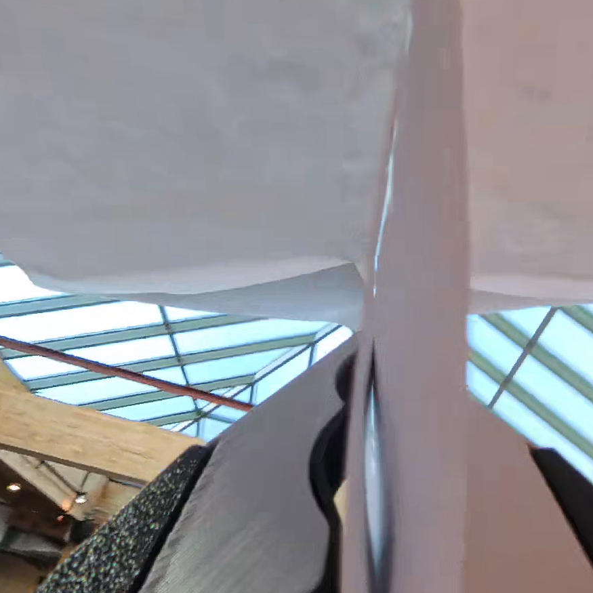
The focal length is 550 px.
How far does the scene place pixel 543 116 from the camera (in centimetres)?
10.6

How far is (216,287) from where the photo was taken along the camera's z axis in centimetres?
16.9

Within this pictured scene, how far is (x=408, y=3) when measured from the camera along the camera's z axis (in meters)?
0.09

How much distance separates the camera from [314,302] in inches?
6.53

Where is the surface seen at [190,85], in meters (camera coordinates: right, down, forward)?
(-0.018, -0.037, 0.115)

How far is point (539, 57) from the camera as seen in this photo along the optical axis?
9.8cm

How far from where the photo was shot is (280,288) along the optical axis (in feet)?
0.57

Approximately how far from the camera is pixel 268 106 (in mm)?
116

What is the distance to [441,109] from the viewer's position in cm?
7.6

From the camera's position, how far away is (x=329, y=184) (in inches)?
4.92
